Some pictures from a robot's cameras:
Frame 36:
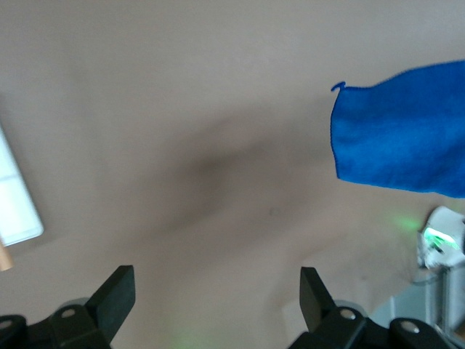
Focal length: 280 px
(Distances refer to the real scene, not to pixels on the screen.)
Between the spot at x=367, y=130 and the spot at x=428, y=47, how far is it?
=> Approx. 0.742 metres.
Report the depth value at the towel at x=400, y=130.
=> Approx. 0.293 metres.
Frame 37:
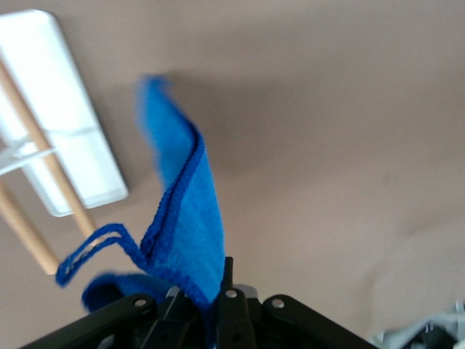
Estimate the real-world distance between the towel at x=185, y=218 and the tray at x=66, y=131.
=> Approx. 0.289 metres.
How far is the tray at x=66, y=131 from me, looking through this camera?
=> Approx. 0.351 metres.
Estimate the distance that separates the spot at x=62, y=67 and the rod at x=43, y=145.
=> Approx. 0.125 metres.
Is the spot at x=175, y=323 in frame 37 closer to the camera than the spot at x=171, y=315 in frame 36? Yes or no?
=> Yes.
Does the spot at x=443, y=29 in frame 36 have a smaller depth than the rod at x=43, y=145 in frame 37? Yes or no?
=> No.
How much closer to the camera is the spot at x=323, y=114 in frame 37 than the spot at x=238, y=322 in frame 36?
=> 0.254 metres.
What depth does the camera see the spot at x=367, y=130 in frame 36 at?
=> Approx. 0.309 metres.
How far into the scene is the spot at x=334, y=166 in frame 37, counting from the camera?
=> Approx. 0.488 metres.
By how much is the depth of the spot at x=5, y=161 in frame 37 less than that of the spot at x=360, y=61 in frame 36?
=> 0.455 metres.
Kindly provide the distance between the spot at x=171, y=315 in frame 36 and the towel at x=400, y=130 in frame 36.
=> Approx. 0.568 metres.
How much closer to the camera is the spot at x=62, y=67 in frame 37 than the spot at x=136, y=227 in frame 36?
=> 0.224 metres.
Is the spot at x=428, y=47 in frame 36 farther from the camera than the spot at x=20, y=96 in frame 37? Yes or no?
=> Yes.
